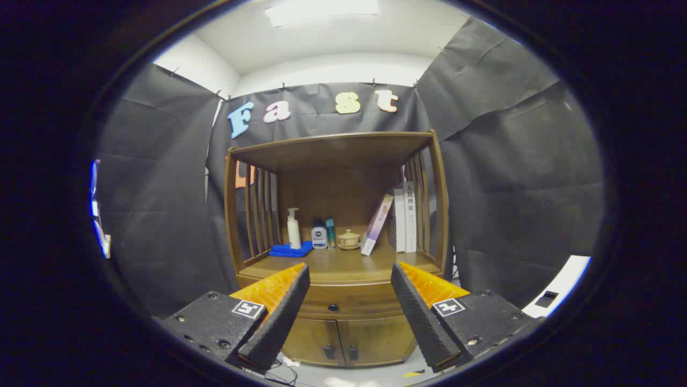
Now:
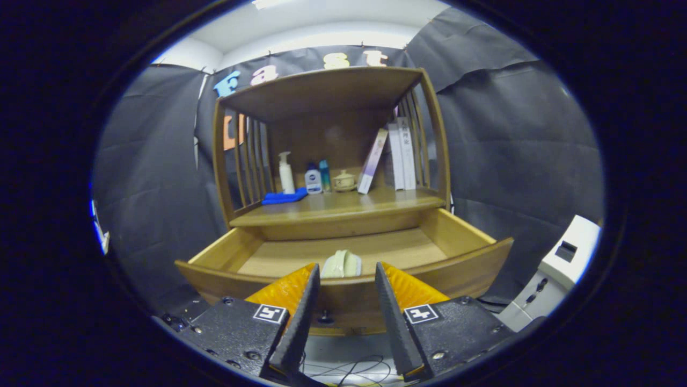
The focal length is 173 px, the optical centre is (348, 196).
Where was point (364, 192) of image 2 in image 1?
[366, 254]
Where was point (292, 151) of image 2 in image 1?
[300, 206]
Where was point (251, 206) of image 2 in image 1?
[259, 257]
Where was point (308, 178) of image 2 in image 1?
[315, 234]
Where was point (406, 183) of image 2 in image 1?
[407, 246]
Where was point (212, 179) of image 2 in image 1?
[221, 216]
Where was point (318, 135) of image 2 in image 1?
[326, 191]
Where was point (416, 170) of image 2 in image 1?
[418, 234]
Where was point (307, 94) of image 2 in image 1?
[317, 155]
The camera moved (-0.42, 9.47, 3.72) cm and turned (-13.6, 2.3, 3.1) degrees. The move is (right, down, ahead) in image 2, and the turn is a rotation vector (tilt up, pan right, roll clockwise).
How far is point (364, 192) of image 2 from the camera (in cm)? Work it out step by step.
Same point in image 1: (366, 254)
Lens distortion: too large to triangulate
Estimated depth ~ 53.9 cm
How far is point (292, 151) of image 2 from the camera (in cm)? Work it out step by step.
Same point in image 1: (300, 206)
Lens distortion: too large to triangulate
Estimated depth ~ 64.8 cm
